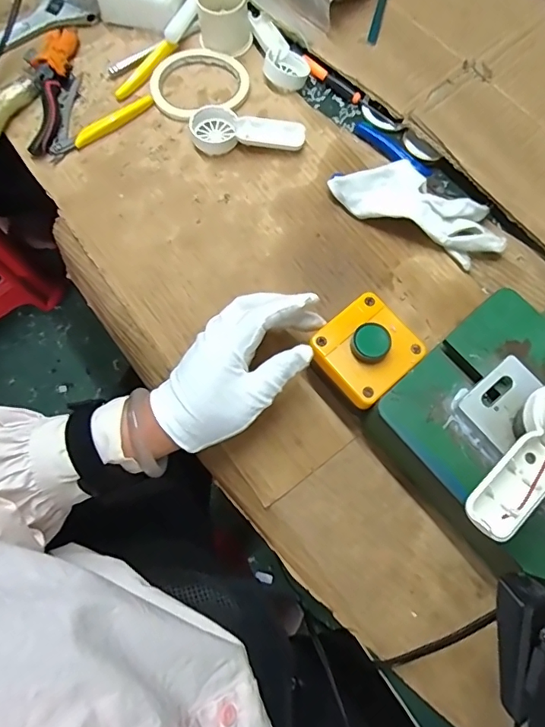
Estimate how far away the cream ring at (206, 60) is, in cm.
50.0
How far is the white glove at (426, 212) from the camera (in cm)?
44.9
